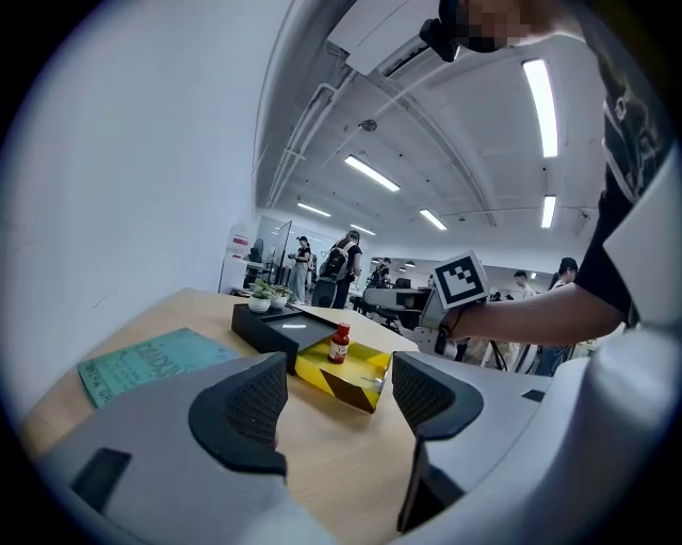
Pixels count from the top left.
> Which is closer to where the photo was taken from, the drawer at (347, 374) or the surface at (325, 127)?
the drawer at (347, 374)
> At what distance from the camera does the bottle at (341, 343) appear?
approx. 39 cm
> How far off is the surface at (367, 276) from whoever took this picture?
approx. 550 cm
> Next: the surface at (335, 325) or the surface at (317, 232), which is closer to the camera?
the surface at (335, 325)
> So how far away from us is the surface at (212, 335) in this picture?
approx. 35 cm
